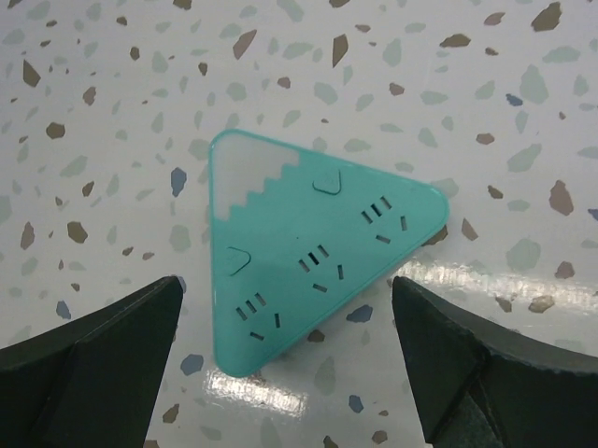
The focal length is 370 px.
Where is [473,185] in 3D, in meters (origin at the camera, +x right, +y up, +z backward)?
(0.102, 0.025, -0.219)

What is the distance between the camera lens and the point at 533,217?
208 mm

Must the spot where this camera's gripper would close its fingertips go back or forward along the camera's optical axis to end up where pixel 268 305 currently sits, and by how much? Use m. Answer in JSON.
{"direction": "forward", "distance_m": 0.042}

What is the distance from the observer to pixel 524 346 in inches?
3.16

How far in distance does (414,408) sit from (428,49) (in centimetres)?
22.6

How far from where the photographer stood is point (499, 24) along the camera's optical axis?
0.240 metres

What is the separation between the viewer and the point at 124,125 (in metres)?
0.278

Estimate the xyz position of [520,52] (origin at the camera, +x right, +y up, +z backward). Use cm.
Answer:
(13.9, 11.3, -23.3)

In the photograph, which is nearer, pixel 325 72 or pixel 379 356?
pixel 379 356

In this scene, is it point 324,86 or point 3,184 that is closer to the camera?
point 324,86

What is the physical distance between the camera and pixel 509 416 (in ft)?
0.217

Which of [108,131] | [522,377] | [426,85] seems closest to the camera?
[522,377]

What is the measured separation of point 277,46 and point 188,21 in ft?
0.275

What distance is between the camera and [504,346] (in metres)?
0.080

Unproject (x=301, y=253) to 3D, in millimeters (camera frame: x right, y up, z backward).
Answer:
(-2, -14, -191)

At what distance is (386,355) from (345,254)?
0.066 meters

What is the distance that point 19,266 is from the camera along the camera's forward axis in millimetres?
266

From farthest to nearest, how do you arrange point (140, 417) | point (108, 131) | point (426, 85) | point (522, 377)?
point (108, 131)
point (426, 85)
point (140, 417)
point (522, 377)

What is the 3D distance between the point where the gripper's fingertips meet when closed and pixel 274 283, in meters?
0.044

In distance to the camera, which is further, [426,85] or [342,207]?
[426,85]

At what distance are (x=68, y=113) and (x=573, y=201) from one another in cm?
36.4

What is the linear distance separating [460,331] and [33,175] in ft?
1.065

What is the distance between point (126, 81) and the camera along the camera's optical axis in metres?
0.288

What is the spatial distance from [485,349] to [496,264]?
0.146 metres

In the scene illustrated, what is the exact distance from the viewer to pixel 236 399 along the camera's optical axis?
21.5 centimetres

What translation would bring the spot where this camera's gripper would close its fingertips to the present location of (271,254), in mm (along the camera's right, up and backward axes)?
(-9, 10, -44)

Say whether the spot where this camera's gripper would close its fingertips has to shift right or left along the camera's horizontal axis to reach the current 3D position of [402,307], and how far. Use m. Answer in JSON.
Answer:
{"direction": "right", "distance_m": 0.044}
